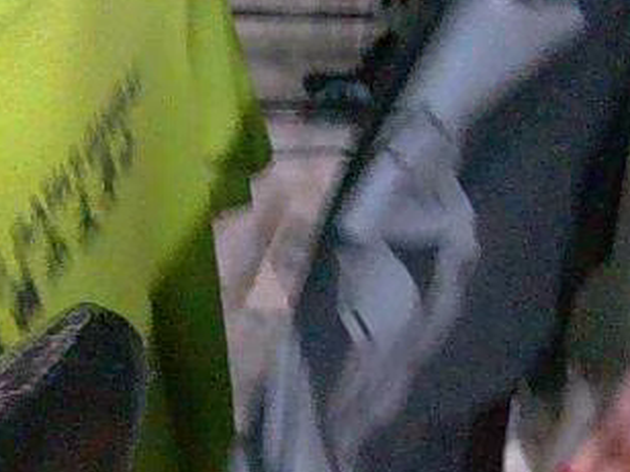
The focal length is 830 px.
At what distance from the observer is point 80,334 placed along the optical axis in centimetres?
8.9

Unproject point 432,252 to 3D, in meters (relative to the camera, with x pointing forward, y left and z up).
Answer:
(0.300, -0.043, -0.006)

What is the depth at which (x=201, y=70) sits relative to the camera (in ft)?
1.59

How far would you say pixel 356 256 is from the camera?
0.27m

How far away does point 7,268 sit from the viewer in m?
0.28

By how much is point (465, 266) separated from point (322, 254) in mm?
78

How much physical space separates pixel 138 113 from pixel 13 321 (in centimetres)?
13.8

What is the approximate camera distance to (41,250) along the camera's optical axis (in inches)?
11.91

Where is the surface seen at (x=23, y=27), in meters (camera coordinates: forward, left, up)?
(0.276, 0.094, 0.067)

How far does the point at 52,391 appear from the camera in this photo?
78 millimetres

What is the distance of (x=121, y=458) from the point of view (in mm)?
94

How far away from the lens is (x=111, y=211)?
360mm

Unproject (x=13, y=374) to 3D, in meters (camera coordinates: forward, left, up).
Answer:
(0.079, 0.029, -0.013)

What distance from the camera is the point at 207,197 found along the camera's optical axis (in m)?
0.52
